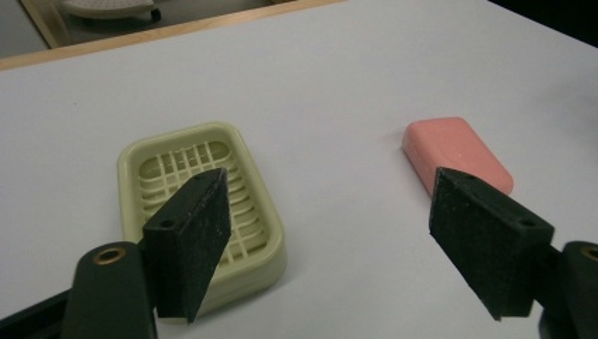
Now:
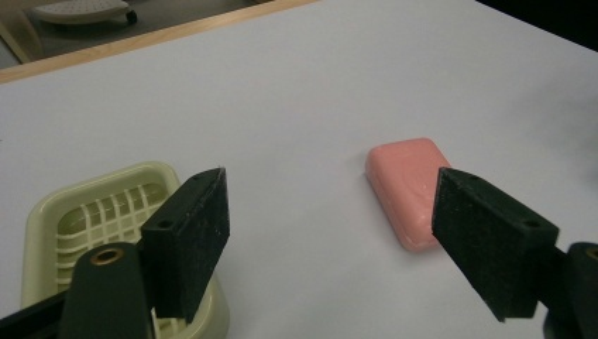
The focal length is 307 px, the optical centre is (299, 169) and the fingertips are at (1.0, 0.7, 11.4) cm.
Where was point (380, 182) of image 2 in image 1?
[417, 152]
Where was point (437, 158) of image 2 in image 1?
[471, 135]
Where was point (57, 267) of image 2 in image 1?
[142, 202]
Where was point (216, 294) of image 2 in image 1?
[282, 230]
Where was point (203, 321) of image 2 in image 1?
[272, 251]
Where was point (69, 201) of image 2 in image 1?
[147, 151]
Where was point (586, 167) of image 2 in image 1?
out of view
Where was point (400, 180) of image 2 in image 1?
[437, 149]
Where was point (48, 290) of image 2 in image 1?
[139, 219]
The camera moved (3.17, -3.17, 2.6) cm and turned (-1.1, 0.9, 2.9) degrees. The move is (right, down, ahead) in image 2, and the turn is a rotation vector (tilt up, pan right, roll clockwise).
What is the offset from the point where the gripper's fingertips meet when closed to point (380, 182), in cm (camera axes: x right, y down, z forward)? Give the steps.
Match in image 1: (417, 152)
Lens distortion: small
With the camera's turn undone = (417, 152) rotated by (1.1, -0.9, -2.9) degrees = (411, 140)
Shift in y = 140 − 182 = -42 px
Pixels from centre = 140 − 169 = -29 px
Depth = (focal length × move down − pixels from centre × move ahead) / shift = (307 × (-3.17) − (-29) × 2.6) / (-42) = (-973.19 − (-75.4)) / (-42) = -897.79 / (-42) = 21.4 cm
Right of the camera = (x − centre x) × depth / focal length = (380 − 299) × 21.4 / 307 = 5.6 cm
Down from the camera = (y − centre y) × depth / focal length = (182 − 169) × 21.4 / 307 = 0.9 cm
From the fingertips = (right, down, depth) − fingertips = (5.6, 0.9, 21.4) − (1.0, 0.7, 11.4) = (4.6, 0.2, 10.0) cm
Between the fingers? no
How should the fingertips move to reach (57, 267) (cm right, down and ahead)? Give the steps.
Match in image 1: (142, 202)
Lens distortion: small
With the camera's turn undone = (142, 202) rotated by (1.1, -0.9, -2.9) degrees = (138, 204)
Shift in x = 138 − 57 = 81 px
Pixels from centre = 138 − 299 = -161 px
Depth = (focal length × move right − pixels from centre × move ahead) / shift = (307 × 3.17 − (-161) × 2.6) / 81 = (973.19 − (-418.6)) / 81 = 1391.79 / 81 = 17.2 cm
Right of the camera = (x − centre x) × depth / focal length = (57 − 299) × 17.2 / 307 = -13.6 cm
Down from the camera = (y − centre y) × depth / focal length = (267 − 169) × 17.2 / 307 = 5.5 cm
From the fingertips = (right, down, depth) − fingertips = (-13.6, 5.5, 17.2) − (1.0, 0.7, 11.4) = (-14.6, 4.8, 5.8) cm
Between the fingers? no
